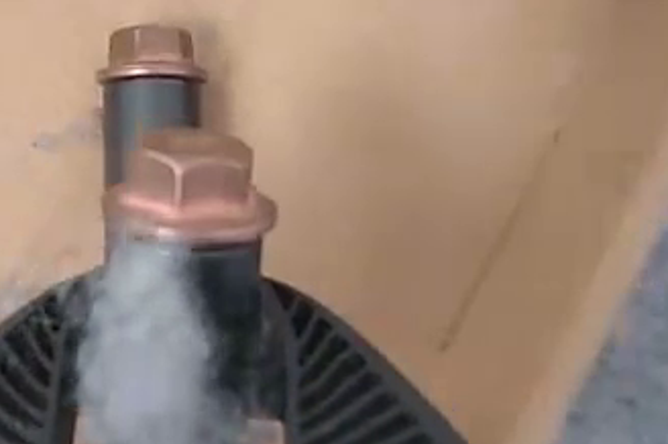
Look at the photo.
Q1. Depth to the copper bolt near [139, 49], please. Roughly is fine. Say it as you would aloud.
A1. eighteen centimetres

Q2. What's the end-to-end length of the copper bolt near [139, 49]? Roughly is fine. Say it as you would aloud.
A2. two centimetres

